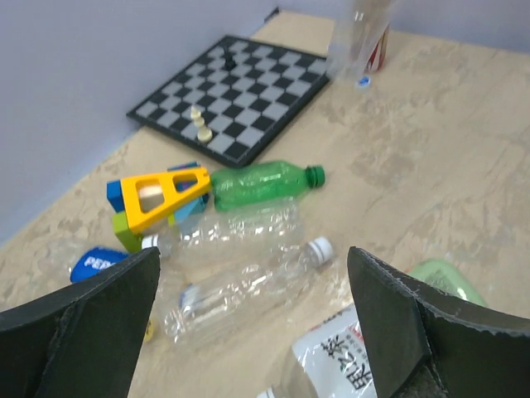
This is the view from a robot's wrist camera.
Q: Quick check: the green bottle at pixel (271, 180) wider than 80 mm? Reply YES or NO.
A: NO.
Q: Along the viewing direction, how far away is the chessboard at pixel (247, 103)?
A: The chessboard at pixel (247, 103) sits about 589 mm away.
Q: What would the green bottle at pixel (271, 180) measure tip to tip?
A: I'd say 158 mm.
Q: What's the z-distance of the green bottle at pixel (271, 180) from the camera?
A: The green bottle at pixel (271, 180) sits about 437 mm away.
